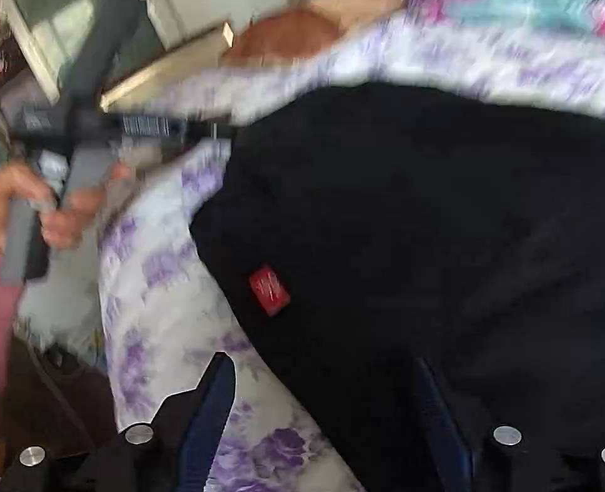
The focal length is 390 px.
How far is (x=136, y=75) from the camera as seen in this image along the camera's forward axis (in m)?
1.304

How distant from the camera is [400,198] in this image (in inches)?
8.20

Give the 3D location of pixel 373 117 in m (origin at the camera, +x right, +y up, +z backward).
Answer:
(0.052, 0.098, -0.276)

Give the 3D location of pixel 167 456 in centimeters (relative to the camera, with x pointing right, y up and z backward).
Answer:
(-3.0, -4.6, -7.2)

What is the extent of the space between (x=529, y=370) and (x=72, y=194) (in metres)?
0.290

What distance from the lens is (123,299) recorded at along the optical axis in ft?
0.823

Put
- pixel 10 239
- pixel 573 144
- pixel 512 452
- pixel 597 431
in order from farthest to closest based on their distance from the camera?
1. pixel 10 239
2. pixel 573 144
3. pixel 597 431
4. pixel 512 452

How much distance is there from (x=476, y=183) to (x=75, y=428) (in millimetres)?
1537

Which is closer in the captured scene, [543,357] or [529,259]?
[543,357]

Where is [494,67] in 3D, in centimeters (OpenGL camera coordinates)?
(19.3, 18.6, -32.8)

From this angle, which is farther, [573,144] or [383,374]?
[573,144]

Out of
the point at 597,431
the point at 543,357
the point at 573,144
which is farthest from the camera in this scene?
the point at 573,144

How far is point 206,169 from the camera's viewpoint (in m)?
0.362

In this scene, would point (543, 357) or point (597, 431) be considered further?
point (543, 357)

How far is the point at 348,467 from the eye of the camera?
12.0cm

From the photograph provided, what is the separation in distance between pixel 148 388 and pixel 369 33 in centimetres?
59.6

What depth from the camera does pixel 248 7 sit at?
1.457m

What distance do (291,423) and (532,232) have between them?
0.447ft

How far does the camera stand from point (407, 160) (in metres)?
0.229

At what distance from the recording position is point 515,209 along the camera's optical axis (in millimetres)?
169

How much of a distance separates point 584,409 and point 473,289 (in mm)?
70

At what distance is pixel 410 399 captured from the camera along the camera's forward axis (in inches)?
4.93

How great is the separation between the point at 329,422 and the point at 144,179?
0.377m
